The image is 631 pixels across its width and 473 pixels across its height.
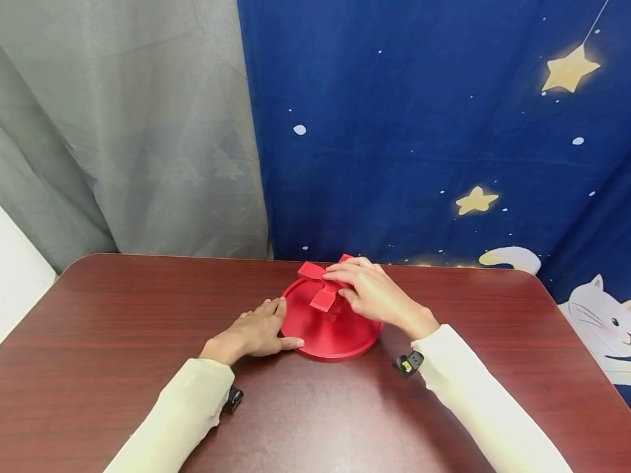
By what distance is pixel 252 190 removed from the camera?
0.547m

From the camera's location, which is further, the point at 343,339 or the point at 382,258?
the point at 382,258

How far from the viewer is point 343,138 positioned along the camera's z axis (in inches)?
18.18

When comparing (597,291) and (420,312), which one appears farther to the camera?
(597,291)

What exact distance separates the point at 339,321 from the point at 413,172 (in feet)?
1.048

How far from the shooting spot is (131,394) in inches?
18.60

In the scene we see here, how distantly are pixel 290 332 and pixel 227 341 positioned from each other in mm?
143

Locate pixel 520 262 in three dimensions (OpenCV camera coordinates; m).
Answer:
(0.480, 0.068, 0.679)

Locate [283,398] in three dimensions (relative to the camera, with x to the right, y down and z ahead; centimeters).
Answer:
(-4.7, 26.6, 47.0)

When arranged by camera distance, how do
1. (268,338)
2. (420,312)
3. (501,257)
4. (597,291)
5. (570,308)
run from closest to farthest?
(420,312)
(268,338)
(597,291)
(570,308)
(501,257)

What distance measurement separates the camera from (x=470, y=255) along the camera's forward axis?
26.10 inches

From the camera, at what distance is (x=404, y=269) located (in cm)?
68.4

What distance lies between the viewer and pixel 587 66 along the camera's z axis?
0.378 m

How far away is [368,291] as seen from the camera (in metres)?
0.418

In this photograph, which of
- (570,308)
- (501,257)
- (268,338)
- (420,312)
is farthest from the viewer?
(501,257)

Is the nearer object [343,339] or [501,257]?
[343,339]

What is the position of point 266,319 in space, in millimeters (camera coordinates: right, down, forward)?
(-74, 144, 495)

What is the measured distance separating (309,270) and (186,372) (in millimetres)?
224

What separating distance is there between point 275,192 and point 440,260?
40.2 centimetres

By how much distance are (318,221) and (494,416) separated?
0.416 metres

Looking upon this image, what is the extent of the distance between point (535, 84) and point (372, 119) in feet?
0.749

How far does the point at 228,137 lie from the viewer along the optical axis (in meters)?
0.482

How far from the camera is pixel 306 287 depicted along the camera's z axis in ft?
2.054
